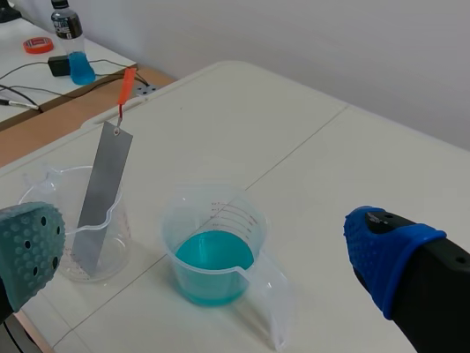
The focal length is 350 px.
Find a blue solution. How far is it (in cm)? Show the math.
Position in the image: (83, 74)
Edges: (70, 73), (89, 63)
Size in pixels = sqrt((89 - 70)^2 + (73 - 63)^2) = 21 px
Actual size ≈ 6.0 cm
Depth = focal length * actual size / size in pixels = 350 * 6.0 / 21 = 100.0 cm
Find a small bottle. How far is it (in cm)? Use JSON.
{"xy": [65, 19], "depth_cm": 87.1}
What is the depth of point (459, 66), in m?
0.572
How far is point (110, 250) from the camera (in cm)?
34.3
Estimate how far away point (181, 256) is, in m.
0.347
